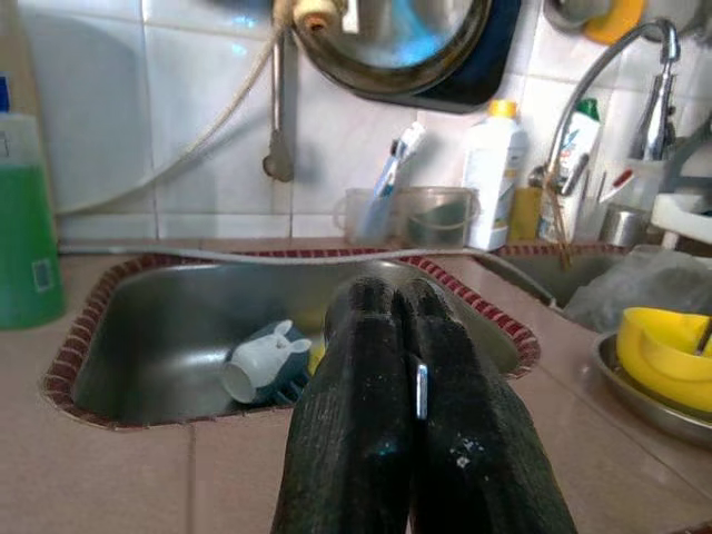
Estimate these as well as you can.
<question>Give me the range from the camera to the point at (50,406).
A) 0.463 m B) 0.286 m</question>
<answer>B) 0.286 m</answer>
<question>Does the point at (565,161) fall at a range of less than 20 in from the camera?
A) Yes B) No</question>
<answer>B) No</answer>
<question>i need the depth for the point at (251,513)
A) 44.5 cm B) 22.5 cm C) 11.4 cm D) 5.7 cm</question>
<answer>B) 22.5 cm</answer>
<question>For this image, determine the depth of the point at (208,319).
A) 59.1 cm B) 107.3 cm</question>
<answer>A) 59.1 cm</answer>
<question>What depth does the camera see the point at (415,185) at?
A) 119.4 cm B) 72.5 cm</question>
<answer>B) 72.5 cm</answer>
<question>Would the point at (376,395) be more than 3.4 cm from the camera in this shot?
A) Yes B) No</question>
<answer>A) Yes</answer>
